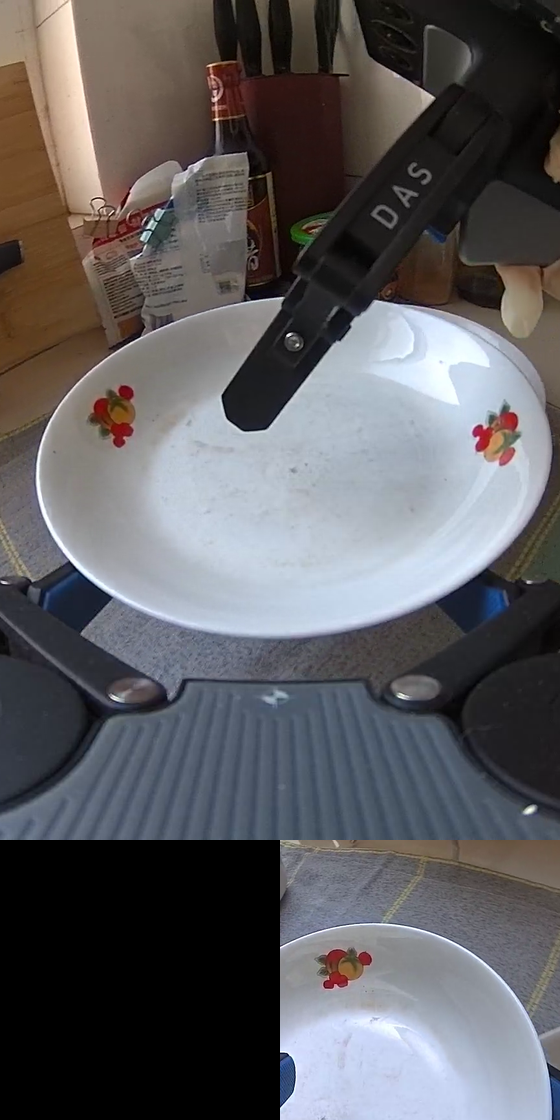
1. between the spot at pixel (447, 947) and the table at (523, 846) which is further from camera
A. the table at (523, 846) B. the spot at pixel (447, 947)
A.
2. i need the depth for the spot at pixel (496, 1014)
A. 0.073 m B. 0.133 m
B.
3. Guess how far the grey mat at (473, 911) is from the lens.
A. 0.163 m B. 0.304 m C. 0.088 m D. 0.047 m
B.
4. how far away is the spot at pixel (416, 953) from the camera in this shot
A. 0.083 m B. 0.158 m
B.
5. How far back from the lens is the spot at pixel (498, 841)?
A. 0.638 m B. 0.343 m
B.
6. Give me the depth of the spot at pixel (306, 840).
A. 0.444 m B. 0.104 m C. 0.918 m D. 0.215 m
A.
